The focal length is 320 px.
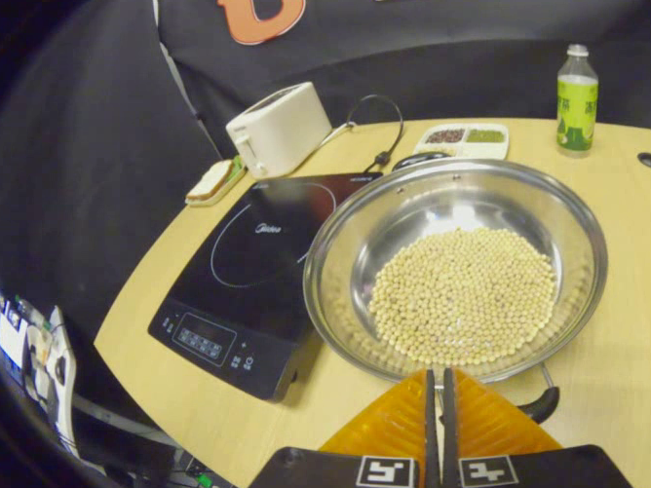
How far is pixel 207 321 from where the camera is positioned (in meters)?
0.34

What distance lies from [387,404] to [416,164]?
305 millimetres

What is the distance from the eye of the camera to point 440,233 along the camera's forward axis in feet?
1.08

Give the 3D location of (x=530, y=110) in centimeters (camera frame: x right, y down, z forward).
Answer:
(45.7, -38.0, 56.9)

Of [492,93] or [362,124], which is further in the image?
[362,124]

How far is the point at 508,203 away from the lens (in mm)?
289

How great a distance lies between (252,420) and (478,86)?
32.63 inches

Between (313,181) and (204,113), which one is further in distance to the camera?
(204,113)

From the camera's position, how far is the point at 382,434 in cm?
8.7

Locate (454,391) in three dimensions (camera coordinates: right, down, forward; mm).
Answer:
(49, 70, 109)

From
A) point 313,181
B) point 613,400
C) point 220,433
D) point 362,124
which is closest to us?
point 613,400

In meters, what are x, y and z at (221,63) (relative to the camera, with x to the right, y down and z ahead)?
(-0.382, -0.604, 0.783)

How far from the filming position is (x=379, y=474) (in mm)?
60

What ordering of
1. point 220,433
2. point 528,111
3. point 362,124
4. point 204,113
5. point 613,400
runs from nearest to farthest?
point 613,400, point 220,433, point 528,111, point 362,124, point 204,113

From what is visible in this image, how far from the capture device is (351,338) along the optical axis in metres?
0.26

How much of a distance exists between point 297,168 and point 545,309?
22.54 inches

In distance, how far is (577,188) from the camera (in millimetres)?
323

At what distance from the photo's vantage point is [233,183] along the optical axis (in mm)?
701

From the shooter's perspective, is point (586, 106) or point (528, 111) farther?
point (528, 111)

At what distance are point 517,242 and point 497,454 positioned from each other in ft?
0.88

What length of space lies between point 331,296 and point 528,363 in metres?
0.19

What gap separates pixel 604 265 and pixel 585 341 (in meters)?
0.09

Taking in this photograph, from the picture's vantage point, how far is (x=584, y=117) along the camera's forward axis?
307 millimetres
